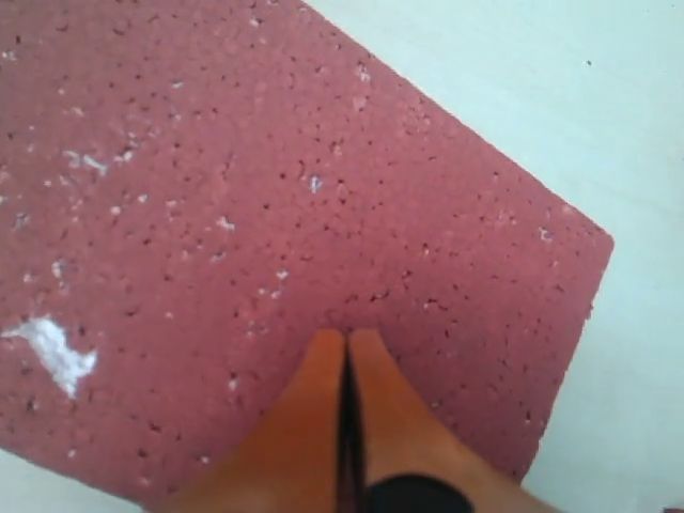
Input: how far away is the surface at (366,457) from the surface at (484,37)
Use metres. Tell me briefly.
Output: Somewhere around 0.186 metres.
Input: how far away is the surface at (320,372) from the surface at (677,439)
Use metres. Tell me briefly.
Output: Somewhere around 0.216 metres.
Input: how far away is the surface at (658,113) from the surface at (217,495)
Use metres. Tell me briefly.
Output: Somewhere around 0.261 metres.
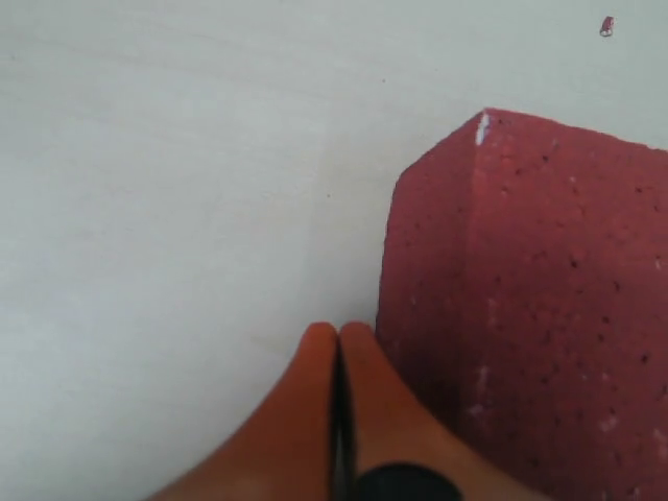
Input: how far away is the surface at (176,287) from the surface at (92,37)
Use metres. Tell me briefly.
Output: Somewhere around 0.072 metres.
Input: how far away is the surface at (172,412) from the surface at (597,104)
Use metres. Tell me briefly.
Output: Somewhere around 0.171 metres.
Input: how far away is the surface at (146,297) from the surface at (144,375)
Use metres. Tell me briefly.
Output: Somewhere around 0.019 metres.
